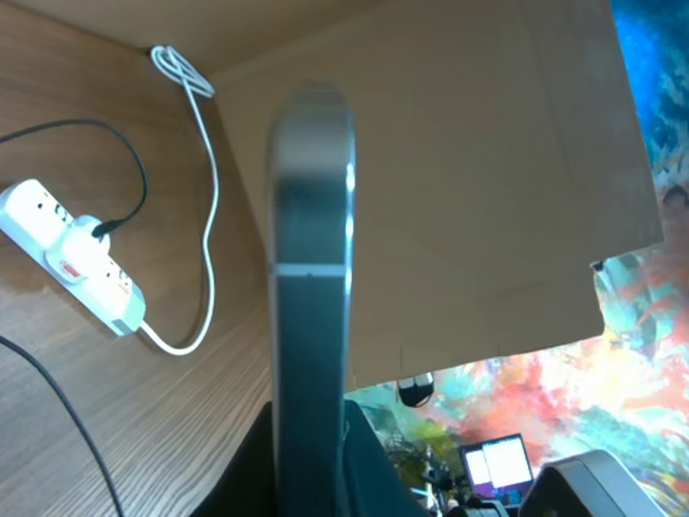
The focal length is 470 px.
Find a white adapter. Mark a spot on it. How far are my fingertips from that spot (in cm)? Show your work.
Where the fingertips would meet: pixel (309, 425), depth: about 9.5 cm
White adapter: pixel (52, 236), depth: about 46.9 cm
Forward = object depth - fingertip depth = 46.9 - 9.5 = 37.4 cm
Right of the fingertips: about -26.4 cm
Down from the fingertips: about -5.8 cm
Total distance = sqrt(forward^2 + right^2 + down^2) = sqrt(37.4^2 + (-26.4)^2 + (-5.8)^2) = 46.1 cm
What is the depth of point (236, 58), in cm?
94.8
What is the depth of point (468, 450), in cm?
241.2
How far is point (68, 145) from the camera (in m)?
0.56
